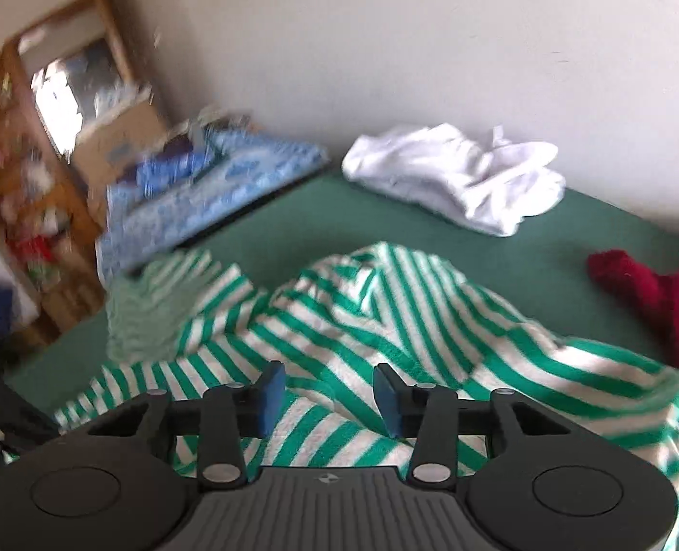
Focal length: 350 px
> Guess how far the point at x=569, y=255 is from the lens.
The point at x=569, y=255 is at a depth of 26.6 cm.
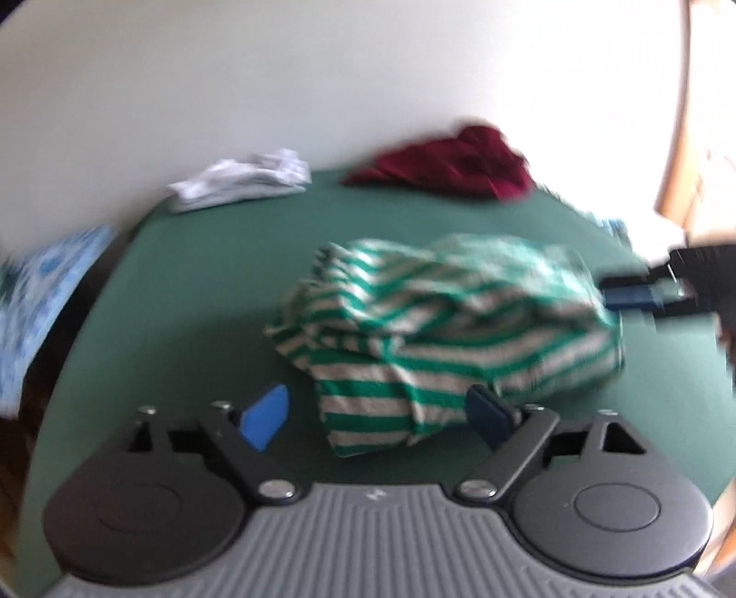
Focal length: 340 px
> Guess how far the point at x=435, y=103 is from the lens.
The point at x=435, y=103 is at a depth of 67.6 cm.
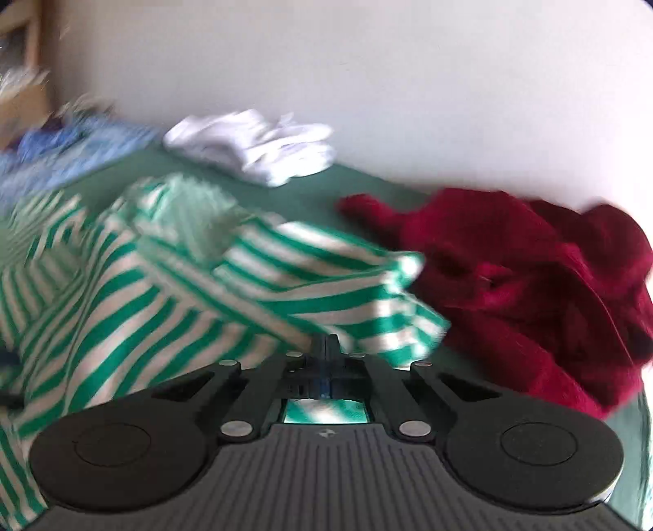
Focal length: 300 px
> Guess how far the point at x=73, y=262 is from the lens.
The point at x=73, y=262 is at a depth of 21.3 cm.
